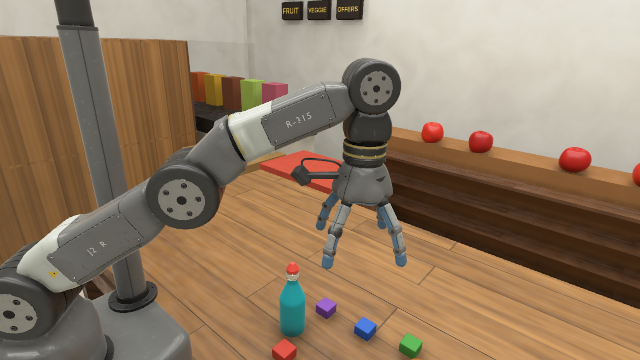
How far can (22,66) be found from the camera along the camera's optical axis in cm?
211.4

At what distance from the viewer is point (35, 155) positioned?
228.0 centimetres

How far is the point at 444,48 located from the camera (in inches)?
125.72

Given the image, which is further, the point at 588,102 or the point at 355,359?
the point at 588,102

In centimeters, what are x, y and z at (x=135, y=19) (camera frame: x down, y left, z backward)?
(-171.3, 196.9, -370.6)

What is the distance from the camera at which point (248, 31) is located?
4790 millimetres

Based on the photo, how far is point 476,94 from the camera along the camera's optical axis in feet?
10.245

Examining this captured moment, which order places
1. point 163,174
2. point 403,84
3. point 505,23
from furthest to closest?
point 403,84 > point 505,23 > point 163,174

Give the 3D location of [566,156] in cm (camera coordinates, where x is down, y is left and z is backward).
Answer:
(-14.0, -146.6, -206.5)

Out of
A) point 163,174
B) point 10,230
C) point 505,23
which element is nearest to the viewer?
point 163,174

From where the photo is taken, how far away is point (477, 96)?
3.122 metres

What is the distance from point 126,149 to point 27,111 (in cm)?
64.9

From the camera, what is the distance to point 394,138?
2762 millimetres

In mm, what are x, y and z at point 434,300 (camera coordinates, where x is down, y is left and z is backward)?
(376, -357, -1084)

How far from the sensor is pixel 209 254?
4.176 feet

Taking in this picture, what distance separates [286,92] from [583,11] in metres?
2.318

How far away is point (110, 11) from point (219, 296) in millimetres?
3675

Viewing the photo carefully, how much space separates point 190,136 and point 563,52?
122.12 inches

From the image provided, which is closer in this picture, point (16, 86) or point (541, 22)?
point (16, 86)

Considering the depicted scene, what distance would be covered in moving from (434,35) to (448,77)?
0.408 m

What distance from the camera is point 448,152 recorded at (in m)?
2.510

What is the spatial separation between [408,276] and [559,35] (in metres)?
2.531
